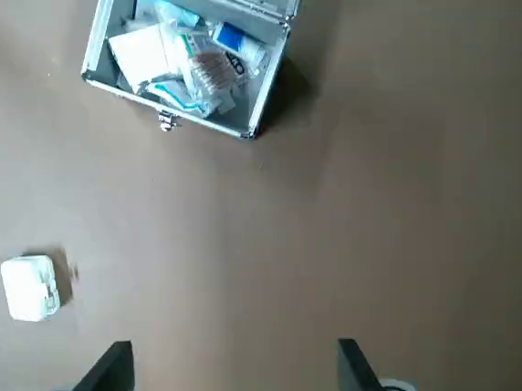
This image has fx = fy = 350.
For the tool tip to get to the metal first-aid case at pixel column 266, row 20, move it 0.7 inches to the right, 11.1 inches up and 13.6 inches forward.
